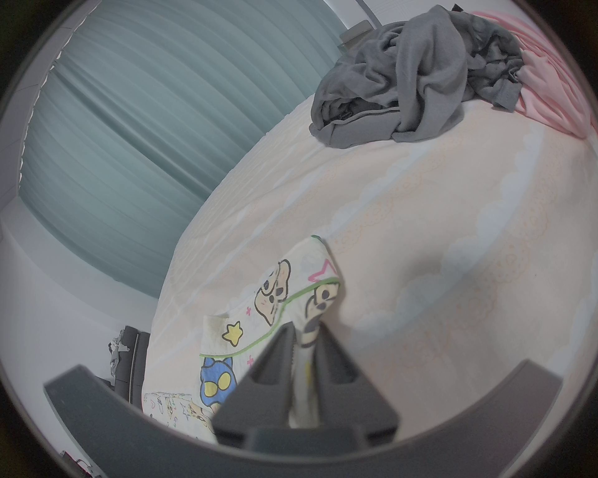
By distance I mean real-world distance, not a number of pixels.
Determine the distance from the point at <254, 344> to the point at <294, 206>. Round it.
13 cm
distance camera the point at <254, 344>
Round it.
10 cm
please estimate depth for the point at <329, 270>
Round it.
9 cm
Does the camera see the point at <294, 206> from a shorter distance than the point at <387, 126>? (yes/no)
no
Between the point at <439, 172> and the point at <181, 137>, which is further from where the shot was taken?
the point at <181, 137>
